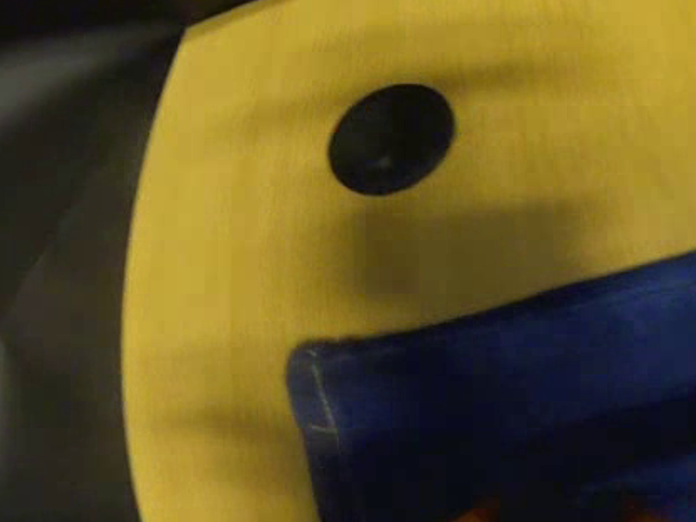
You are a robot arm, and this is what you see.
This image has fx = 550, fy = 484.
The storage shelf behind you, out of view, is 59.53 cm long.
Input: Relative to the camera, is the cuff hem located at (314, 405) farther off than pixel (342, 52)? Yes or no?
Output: no
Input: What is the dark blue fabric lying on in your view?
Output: The dark blue fabric is lying on a yellow surface.
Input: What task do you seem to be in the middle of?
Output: I seem to be handling a piece of blue clothing, perhaps to fold or move it, though a single photo doesn't make the exact task certain.
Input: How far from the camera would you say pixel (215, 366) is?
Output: The camera is separated from pixel (215, 366) by 223 millimetres.
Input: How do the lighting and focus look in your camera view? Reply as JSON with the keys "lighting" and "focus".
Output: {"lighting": "dim", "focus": "soft and slightly blurry"}
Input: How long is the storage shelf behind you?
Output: The storage shelf behind me is 59.53 cm long.
